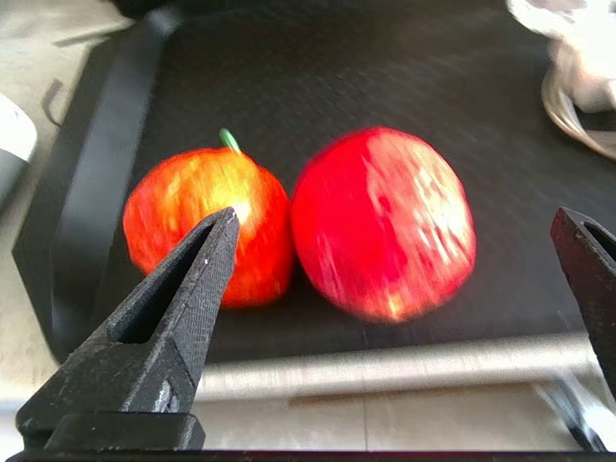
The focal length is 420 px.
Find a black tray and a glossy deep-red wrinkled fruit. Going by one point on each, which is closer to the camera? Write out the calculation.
Black tray: pixel (308, 71), depth ≈ 29.8 cm
Glossy deep-red wrinkled fruit: pixel (379, 212), depth ≈ 15.5 cm
Comparison: 15.5 < 29.8
Closer to the camera: glossy deep-red wrinkled fruit
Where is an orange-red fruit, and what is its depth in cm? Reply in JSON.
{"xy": [208, 180], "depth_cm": 17.6}
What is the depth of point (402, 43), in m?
0.291
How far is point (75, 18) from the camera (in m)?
0.393
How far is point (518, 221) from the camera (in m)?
0.222
